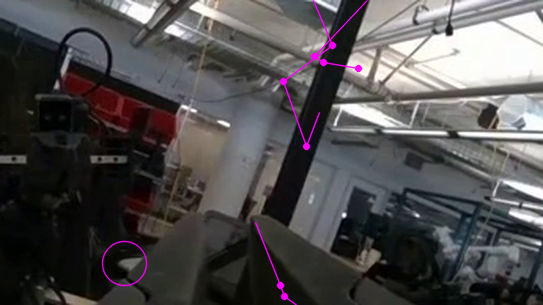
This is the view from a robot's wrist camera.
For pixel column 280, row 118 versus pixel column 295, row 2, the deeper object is pixel column 280, row 118.
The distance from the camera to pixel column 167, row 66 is 534 cm.
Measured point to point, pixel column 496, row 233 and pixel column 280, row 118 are 262 cm apart.
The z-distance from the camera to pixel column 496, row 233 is 594 cm.
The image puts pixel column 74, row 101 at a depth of 62 cm.
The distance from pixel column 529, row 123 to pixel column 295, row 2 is 270 cm.
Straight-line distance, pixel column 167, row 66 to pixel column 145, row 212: 170 cm.
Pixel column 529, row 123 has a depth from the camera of 522 cm.
